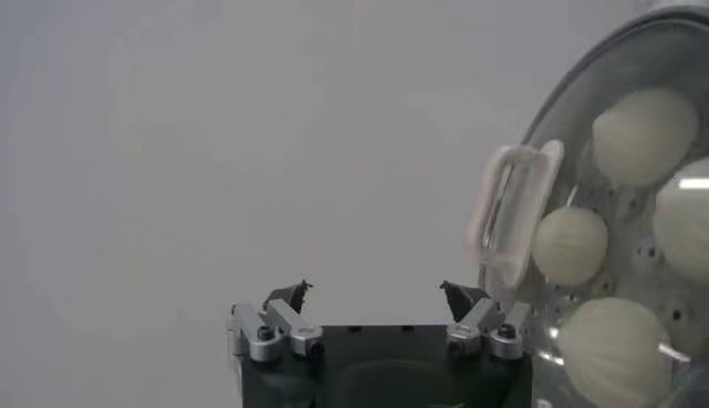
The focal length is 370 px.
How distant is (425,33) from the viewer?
24.87 inches

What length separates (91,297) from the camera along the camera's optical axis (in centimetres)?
53.0

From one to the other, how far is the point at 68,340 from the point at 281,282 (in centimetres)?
31.5

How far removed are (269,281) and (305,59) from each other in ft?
1.194

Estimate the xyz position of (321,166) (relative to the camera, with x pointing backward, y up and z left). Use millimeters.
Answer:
(-591, 69, 53)

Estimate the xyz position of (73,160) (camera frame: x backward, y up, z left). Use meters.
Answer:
(-0.543, 0.075, 0.422)

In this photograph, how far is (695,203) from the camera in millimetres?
202

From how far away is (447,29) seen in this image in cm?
63.6

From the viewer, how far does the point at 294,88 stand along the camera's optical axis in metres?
0.597

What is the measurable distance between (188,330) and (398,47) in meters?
0.558

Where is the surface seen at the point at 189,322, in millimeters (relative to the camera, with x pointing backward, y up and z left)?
(-525, -161, 238)

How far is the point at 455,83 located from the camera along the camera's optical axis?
2.057 ft

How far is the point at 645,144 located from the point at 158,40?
66.7 centimetres

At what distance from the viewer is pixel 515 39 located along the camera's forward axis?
2.114 feet

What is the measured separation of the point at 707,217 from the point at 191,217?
0.569 metres

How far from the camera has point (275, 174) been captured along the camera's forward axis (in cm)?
57.8

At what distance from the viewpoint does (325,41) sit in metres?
0.612

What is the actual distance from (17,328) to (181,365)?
245mm
